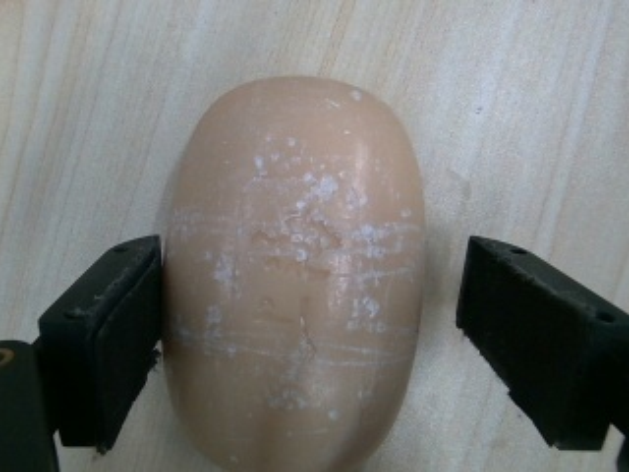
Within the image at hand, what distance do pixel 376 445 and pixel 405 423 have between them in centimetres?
3.7

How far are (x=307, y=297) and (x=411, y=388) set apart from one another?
5.8cm

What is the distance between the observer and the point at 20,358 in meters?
0.059

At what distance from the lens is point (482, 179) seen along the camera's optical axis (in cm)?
11.7

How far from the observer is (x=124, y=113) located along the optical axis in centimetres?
10.9

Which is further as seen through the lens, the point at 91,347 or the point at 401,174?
the point at 401,174

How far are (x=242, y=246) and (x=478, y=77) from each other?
81 mm

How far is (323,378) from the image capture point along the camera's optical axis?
88mm

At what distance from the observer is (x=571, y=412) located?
0.070 m

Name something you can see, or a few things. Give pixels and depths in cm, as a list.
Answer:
- peach oval soap bar (297,276): 7.5 cm

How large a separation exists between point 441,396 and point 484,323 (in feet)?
0.123

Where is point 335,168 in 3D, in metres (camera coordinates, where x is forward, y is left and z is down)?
(0.090, -0.004, -0.014)

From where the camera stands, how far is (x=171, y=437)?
0.112m

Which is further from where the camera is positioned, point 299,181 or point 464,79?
point 464,79

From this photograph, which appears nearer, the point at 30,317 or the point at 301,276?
the point at 301,276

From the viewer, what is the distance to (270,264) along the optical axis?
75 millimetres

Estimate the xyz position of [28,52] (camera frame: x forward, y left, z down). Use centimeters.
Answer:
(10.7, 7.7, -4.9)

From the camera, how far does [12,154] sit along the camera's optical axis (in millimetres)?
107
